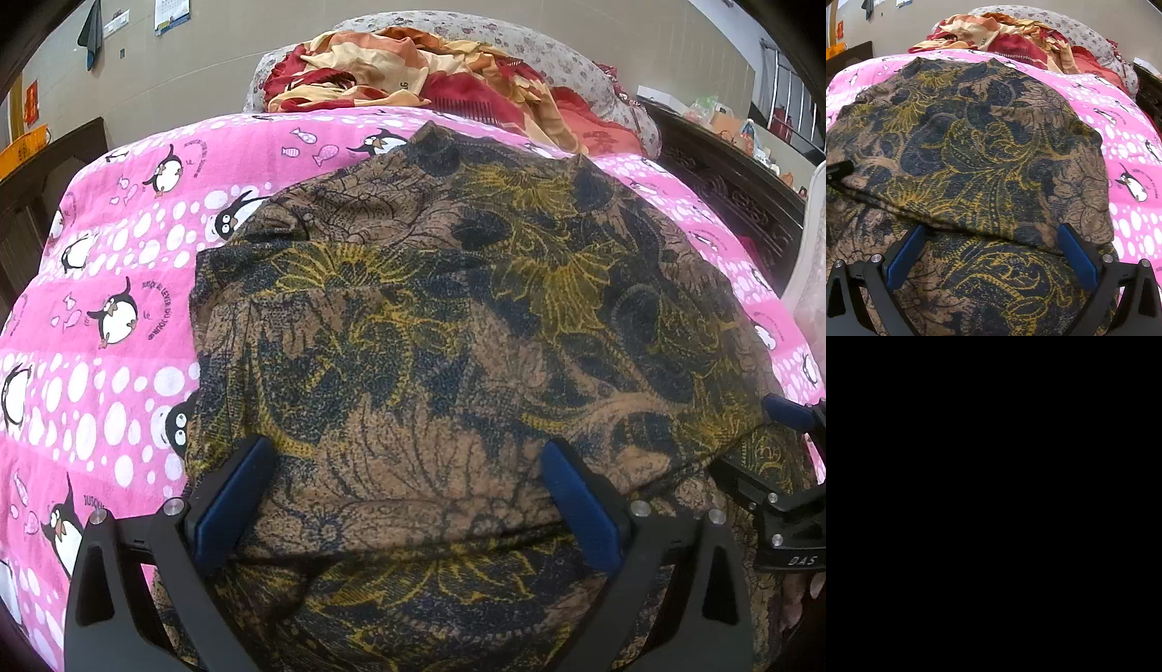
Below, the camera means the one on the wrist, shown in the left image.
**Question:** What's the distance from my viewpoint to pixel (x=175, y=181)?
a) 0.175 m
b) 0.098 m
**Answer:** a) 0.175 m

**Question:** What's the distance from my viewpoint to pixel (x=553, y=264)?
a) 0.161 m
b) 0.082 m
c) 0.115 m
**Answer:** a) 0.161 m

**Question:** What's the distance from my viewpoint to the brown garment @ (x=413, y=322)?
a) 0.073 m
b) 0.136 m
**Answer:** b) 0.136 m

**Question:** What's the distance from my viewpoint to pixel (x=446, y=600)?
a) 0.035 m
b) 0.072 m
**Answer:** b) 0.072 m

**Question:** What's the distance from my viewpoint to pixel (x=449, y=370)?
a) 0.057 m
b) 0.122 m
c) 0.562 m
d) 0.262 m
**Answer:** b) 0.122 m

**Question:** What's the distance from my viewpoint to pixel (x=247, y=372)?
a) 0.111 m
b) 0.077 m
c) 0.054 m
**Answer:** a) 0.111 m

